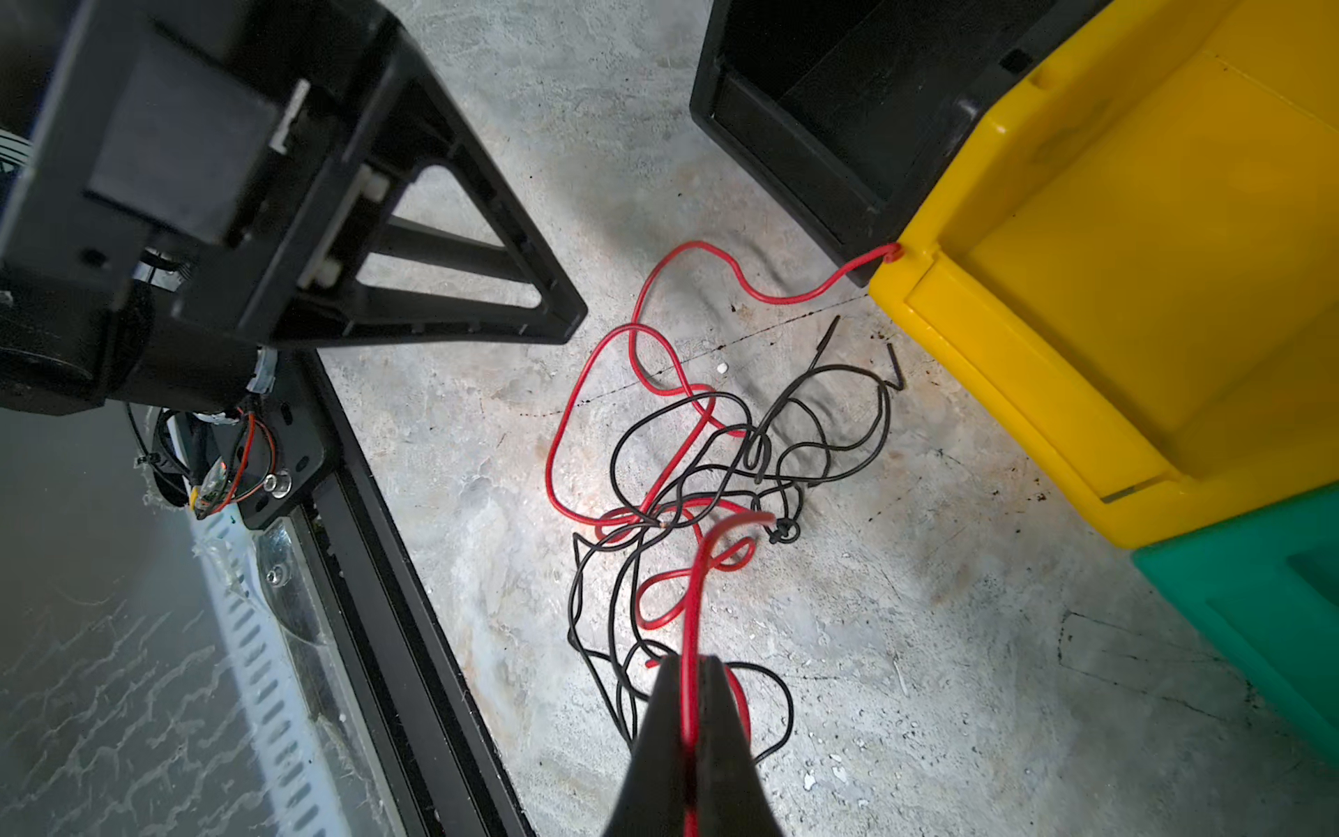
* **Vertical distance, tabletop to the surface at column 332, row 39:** 0.165 metres
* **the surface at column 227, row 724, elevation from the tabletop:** 0.000 metres
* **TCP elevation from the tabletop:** 0.118 metres
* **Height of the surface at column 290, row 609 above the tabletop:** 0.000 metres
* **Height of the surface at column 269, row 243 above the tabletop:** 0.159 metres
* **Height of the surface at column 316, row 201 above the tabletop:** 0.158 metres
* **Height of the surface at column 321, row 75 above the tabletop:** 0.164 metres
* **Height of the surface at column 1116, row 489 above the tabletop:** 0.038 metres
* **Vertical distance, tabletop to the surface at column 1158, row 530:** 0.041 metres
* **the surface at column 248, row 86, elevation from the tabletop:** 0.174 metres
